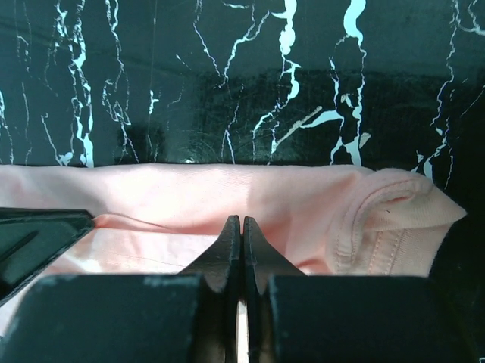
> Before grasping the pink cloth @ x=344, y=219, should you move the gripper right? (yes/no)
yes
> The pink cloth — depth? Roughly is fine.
The distance from the camera to the pink cloth is 0.13 metres.
